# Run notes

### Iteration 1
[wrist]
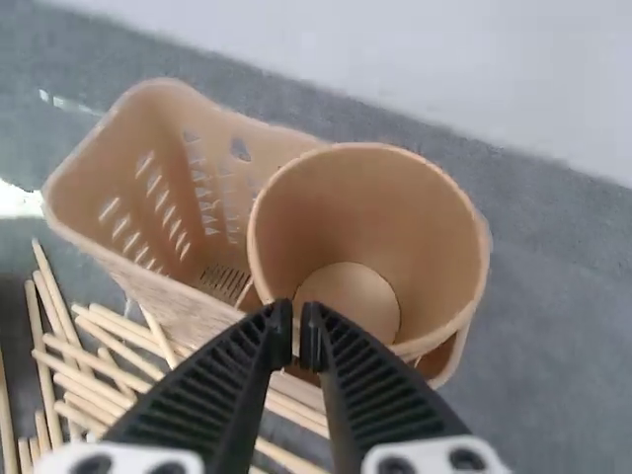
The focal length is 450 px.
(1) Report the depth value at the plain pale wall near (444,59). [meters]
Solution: Roughly 0.335 m

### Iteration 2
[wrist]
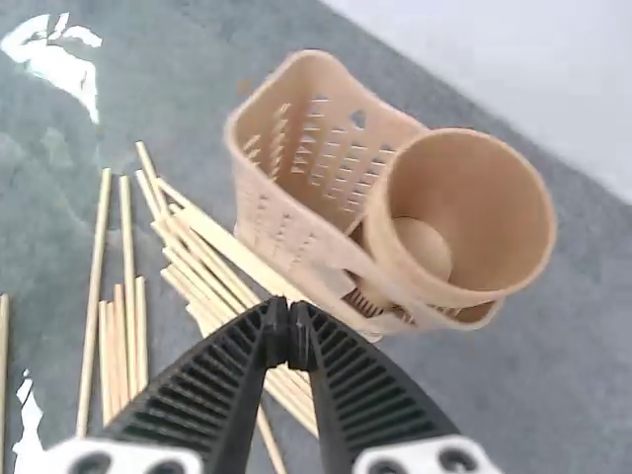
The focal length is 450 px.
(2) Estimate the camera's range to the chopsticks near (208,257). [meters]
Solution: Roughly 0.344 m
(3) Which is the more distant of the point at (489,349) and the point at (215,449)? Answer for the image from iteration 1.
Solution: The point at (489,349)
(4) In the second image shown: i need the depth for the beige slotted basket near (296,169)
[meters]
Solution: Roughly 0.332 m
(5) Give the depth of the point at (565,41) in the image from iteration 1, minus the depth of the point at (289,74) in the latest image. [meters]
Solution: 0.065 m
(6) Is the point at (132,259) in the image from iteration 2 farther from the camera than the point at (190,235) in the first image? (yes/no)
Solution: Yes
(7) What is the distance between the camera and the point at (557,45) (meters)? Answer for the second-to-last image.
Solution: Roughly 0.300 m
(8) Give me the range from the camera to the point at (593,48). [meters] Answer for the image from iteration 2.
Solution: Roughly 0.331 m
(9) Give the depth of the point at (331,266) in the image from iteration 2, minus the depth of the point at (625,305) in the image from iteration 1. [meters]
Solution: -0.082 m
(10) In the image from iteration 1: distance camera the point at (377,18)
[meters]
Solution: Roughly 0.323 m
